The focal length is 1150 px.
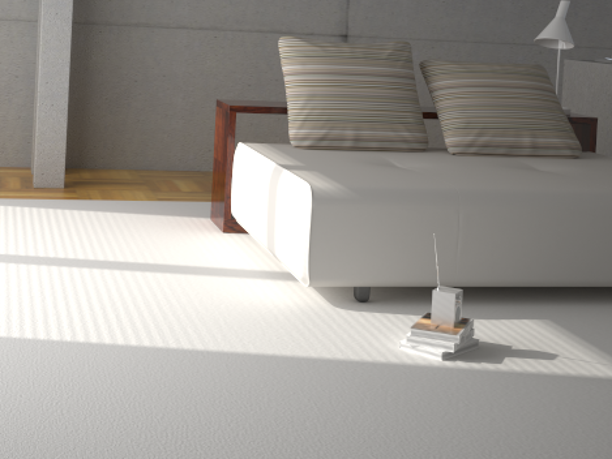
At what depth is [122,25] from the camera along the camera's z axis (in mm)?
8498

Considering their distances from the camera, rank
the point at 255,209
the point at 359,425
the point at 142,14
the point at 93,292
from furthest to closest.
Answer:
the point at 142,14, the point at 255,209, the point at 93,292, the point at 359,425

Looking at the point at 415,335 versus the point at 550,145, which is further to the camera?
the point at 550,145

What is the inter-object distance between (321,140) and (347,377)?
2292mm

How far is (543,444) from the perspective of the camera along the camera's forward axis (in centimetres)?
365

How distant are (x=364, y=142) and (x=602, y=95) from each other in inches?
97.1

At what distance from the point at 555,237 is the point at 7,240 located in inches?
108

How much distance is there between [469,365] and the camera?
4375 mm

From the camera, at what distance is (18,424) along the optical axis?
3.50 metres

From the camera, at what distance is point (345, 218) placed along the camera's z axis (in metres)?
5.00

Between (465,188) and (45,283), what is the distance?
74.9 inches

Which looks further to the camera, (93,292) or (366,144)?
(366,144)

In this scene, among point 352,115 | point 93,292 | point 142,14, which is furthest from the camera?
point 142,14

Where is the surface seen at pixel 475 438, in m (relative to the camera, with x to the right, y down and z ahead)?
(0.51, 0.62, 3.65)

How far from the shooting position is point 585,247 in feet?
17.4

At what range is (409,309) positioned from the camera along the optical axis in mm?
5118

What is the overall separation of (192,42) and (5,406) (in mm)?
5387

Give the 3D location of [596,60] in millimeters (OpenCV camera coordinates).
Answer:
(2082, -1206, 8283)

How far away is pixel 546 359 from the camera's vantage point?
452 cm

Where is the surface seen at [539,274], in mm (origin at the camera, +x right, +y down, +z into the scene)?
(1033, 189, 5284)

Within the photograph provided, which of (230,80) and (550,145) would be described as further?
(230,80)

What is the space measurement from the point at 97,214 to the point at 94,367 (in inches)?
113

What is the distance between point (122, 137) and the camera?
8668 mm
